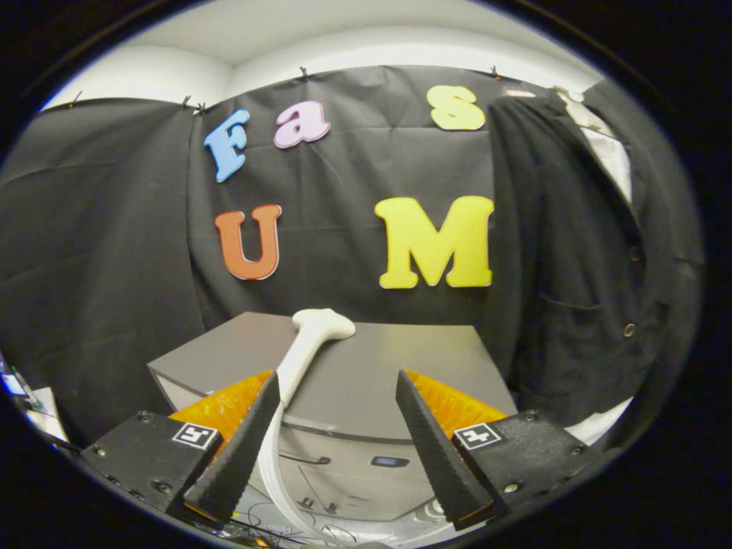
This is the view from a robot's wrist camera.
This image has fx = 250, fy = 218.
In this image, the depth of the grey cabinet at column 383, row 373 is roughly 31.1 centimeters.
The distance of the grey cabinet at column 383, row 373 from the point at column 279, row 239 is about 61.7 centimeters.
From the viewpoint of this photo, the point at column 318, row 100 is 65.3 centimeters away.
